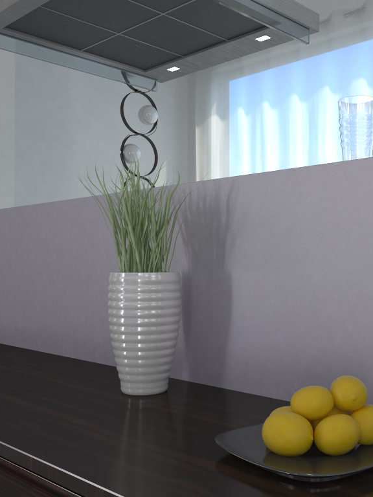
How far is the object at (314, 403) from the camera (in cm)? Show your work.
Edge pixels: (290, 403), (334, 403)
Real size ≈ 6.1 cm
Apparent size = 334 − 290 = 44 px
Focal length ≈ 570 px
Depth = focal length × real size ÷ apparent size = 570 × 6.1 ÷ 44 = 79.0 cm
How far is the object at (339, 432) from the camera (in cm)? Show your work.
Edge pixels: (313, 434), (359, 434)
Real size ≈ 6.1 cm
Apparent size = 359 − 313 = 46 px
Depth = focal length × real size ÷ apparent size = 570 × 6.1 ÷ 46 = 75.6 cm
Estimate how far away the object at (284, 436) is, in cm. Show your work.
Edge pixels: (261, 433), (313, 433)
Real size ≈ 6.9 cm
Apparent size = 313 − 261 = 52 px
Depth = focal length × real size ÷ apparent size = 570 × 6.9 ÷ 52 = 75.6 cm
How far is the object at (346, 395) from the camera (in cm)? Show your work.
Edge pixels: (330, 391), (367, 391)
Real size ≈ 5.2 cm
Apparent size = 367 − 330 = 37 px
Depth = focal length × real size ÷ apparent size = 570 × 5.2 ÷ 37 = 80.1 cm
